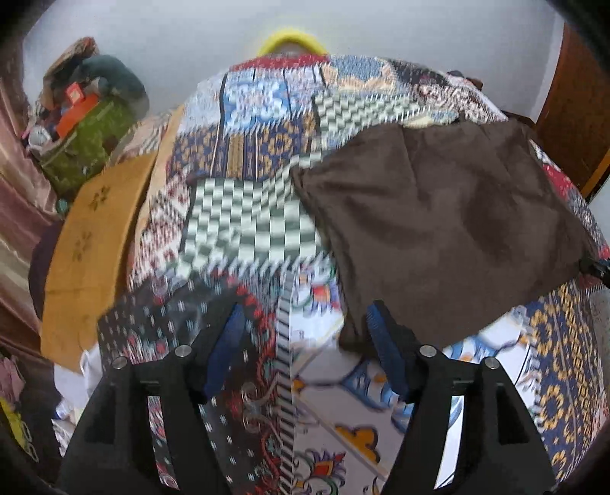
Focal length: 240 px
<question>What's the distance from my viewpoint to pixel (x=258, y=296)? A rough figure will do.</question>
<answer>20 cm.</answer>
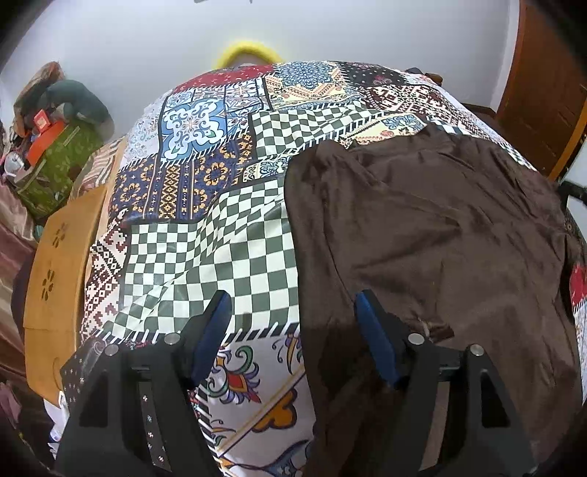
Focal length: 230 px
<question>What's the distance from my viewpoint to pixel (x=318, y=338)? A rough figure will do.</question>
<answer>12 cm.</answer>
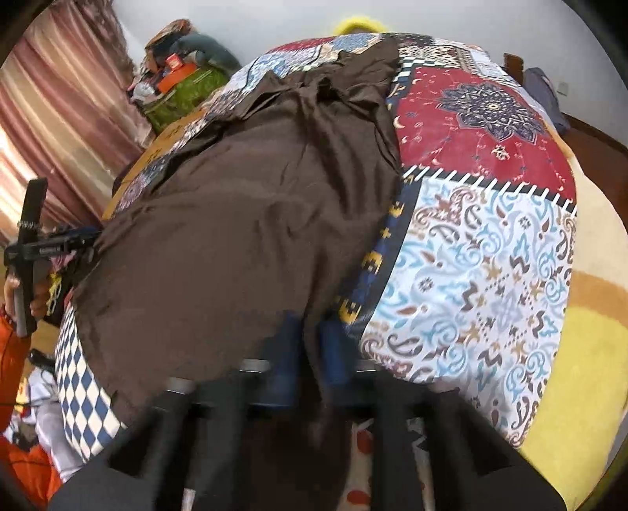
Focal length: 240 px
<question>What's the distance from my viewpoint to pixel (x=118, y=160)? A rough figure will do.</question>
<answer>122 cm.</answer>
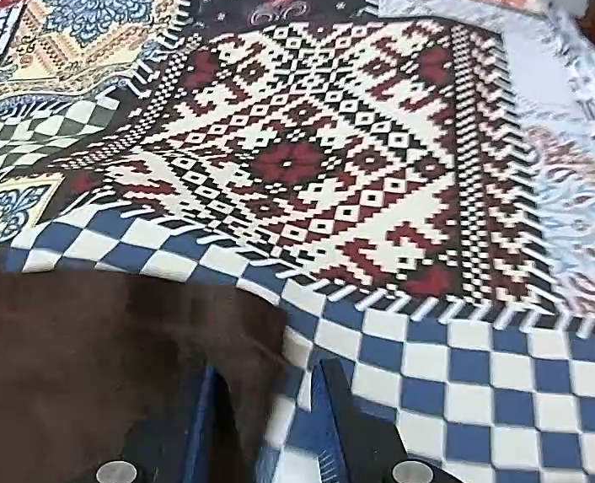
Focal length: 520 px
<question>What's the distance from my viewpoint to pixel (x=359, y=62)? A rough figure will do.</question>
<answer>31 cm.</answer>
